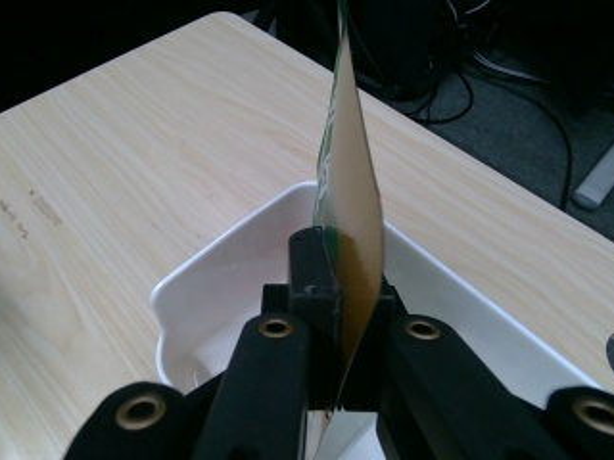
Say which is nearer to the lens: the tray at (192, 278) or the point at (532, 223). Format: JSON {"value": "tray at (192, 278)"}
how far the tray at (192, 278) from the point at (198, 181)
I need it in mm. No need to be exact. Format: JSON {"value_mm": 161}
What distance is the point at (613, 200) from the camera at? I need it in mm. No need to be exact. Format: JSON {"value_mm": 1239}
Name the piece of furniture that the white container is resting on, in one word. Table
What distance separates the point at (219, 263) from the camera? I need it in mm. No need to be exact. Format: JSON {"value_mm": 235}
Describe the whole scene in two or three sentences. A black gripper holds a thin, flat item with a tan side and some green on it, seen nearly edge-on. Below it is a white plastic container on a light wood-grain table. Dark cables lie on the grey floor beyond the table.
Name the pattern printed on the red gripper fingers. The gripper fingers are black, not red, with no printed pattern visible.
